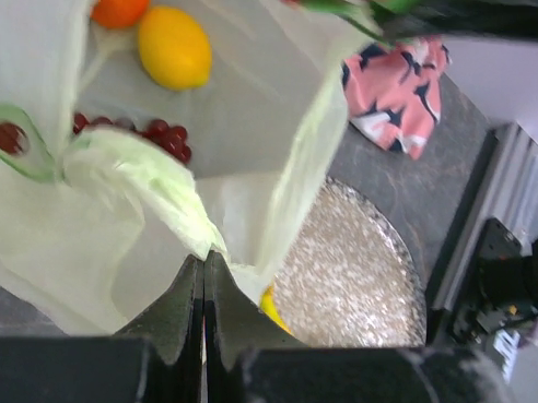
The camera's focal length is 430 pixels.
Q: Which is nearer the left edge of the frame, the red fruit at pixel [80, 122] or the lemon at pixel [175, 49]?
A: the red fruit
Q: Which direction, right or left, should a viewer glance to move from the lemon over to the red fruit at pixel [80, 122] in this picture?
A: left
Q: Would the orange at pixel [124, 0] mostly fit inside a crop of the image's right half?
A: no
